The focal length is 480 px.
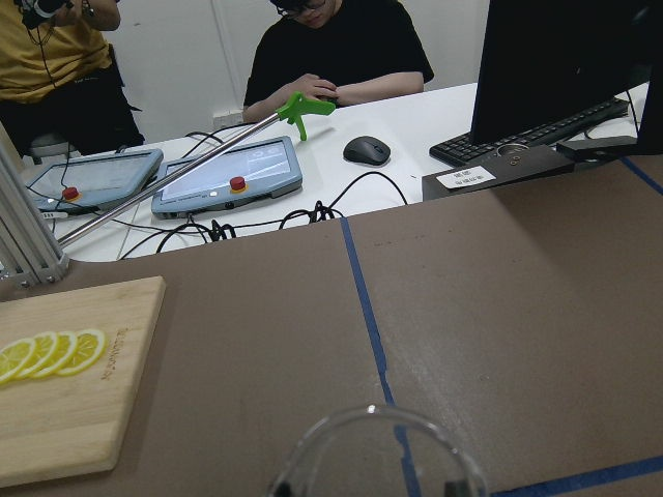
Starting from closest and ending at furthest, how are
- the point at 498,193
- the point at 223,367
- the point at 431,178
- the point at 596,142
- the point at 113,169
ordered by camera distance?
1. the point at 223,367
2. the point at 498,193
3. the point at 431,178
4. the point at 596,142
5. the point at 113,169

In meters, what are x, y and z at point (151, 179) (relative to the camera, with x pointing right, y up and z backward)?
(-0.400, 0.149, -1.060)

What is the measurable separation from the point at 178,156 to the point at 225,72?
1.367m

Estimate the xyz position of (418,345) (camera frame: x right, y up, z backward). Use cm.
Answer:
(8.2, -9.5, -46.1)

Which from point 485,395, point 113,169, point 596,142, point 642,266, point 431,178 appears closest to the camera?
point 485,395

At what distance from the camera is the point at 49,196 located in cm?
101.2

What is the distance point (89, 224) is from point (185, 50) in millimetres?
1660

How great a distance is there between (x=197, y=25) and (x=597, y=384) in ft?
7.546

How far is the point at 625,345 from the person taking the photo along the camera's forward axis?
42.8cm

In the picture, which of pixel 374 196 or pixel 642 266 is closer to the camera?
pixel 642 266

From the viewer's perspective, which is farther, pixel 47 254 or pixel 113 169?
pixel 113 169

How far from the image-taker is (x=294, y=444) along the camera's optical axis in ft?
1.293

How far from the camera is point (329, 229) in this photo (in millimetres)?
638

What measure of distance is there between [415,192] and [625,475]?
61.1 cm

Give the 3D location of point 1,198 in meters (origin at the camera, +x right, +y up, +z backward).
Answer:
(-0.377, 0.055, -0.544)

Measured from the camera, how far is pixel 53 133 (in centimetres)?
149.9

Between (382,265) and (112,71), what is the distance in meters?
1.403

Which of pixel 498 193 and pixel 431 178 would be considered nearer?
pixel 498 193

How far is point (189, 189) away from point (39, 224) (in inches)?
15.05

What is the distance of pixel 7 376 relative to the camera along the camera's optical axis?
464 millimetres

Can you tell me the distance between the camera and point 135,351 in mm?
482

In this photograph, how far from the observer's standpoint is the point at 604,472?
343 mm

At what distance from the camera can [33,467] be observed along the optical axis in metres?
0.391
